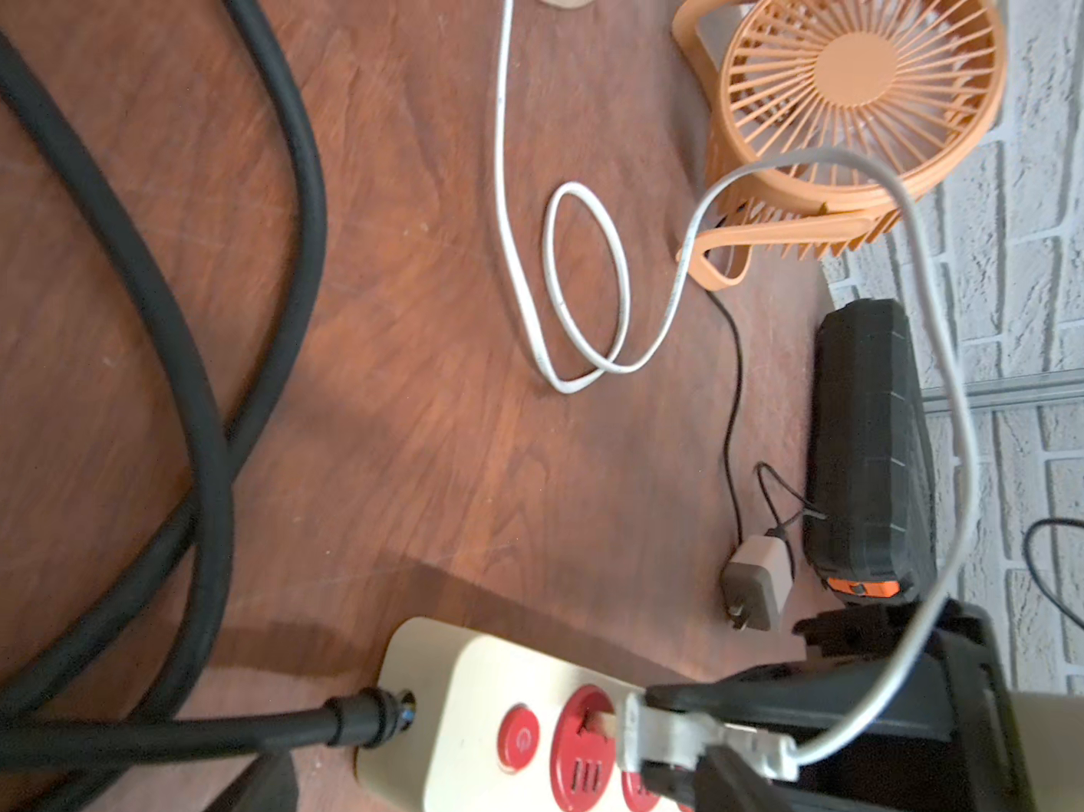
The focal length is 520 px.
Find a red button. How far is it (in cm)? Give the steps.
Position in the image: (518, 730)
Edges: (518, 705), (518, 770)
Size in pixels = 770 − 705 = 65 px
Actual size ≈ 1.6 cm
Depth = focal length × actual size ÷ size in pixels = 520 × 1.6 ÷ 65 = 12.8 cm
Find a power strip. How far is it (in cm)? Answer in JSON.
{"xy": [482, 771], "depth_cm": 12.6}
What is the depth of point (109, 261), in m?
0.098
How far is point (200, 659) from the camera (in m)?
0.101
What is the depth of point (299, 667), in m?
0.125
